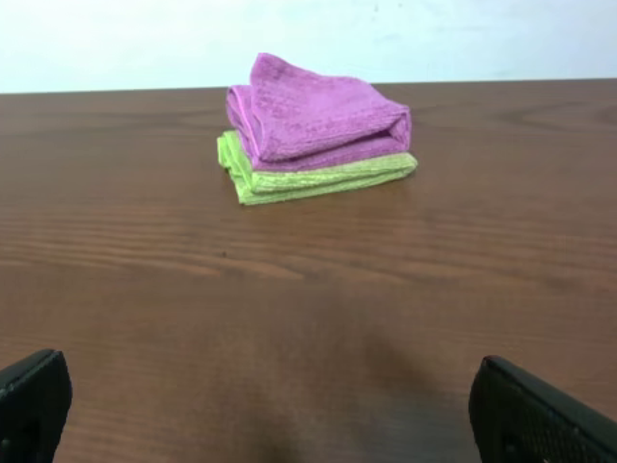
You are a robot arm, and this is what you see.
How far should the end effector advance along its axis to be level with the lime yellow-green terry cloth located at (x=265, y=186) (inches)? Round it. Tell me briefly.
Roughly 11 in ahead of the tips.

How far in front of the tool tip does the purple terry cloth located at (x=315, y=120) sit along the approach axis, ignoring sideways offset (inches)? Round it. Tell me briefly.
Approx. 12 in.

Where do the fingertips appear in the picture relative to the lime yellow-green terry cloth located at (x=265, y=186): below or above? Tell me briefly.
In the picture, the fingertips are below the lime yellow-green terry cloth located at (x=265, y=186).

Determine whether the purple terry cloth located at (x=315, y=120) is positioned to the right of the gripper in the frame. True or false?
True

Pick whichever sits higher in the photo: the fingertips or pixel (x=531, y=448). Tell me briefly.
The fingertips are higher in the photo.

